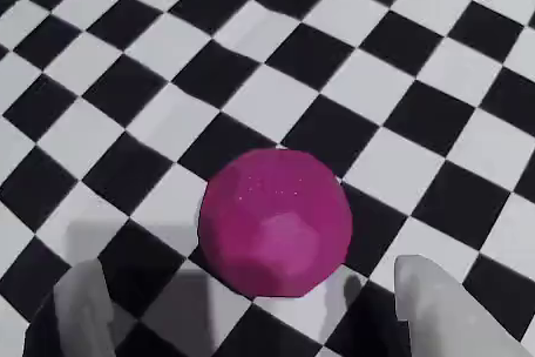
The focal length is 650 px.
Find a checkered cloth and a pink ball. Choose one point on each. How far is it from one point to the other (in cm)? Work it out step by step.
Checkered cloth: pixel (483, 98), depth ≈ 18.3 cm
Pink ball: pixel (275, 222), depth ≈ 12.8 cm
Gap in the image plane ≈ 6.3 cm
Depth gap = 18.3 − 12.8 = 5.5 cm
Total distance = √(gap in the image plane² + depth gap²) = √(6.3² + 5.5²) = 8.4 cm
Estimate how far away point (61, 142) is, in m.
0.17
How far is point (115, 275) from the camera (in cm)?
15.3
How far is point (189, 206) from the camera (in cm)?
16.4
